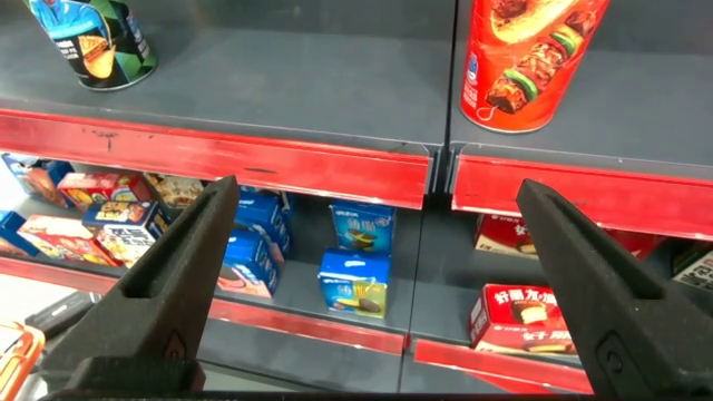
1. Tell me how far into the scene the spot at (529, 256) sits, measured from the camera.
The depth is 64.7 centimeters.
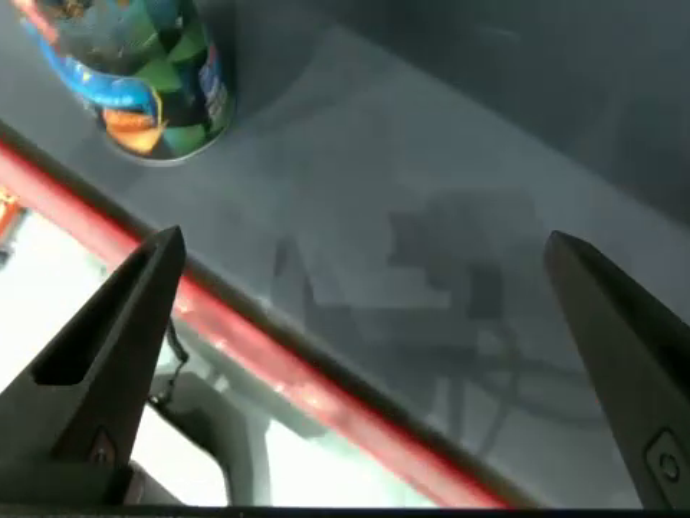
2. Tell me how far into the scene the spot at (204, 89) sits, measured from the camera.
The depth is 20.5 centimeters.
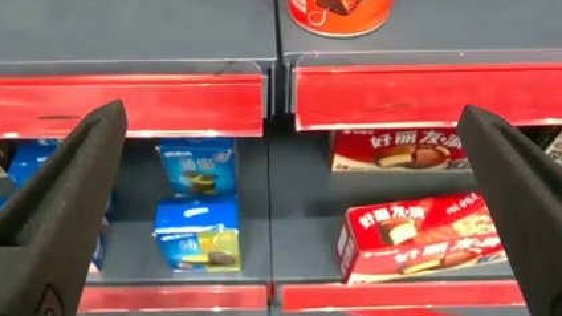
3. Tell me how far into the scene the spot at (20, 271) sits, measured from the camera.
The depth is 7.1 centimeters.
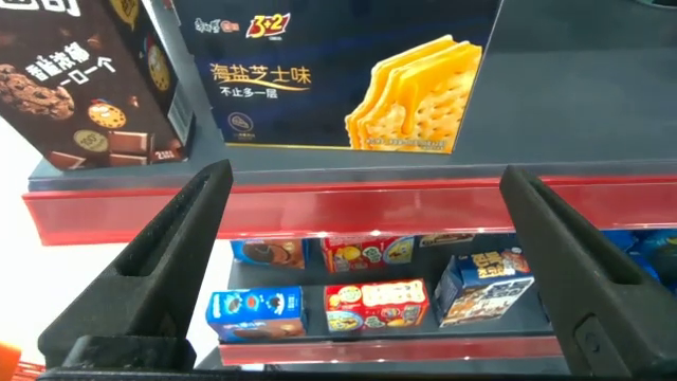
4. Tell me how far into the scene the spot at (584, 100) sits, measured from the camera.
The depth is 26.3 centimeters.
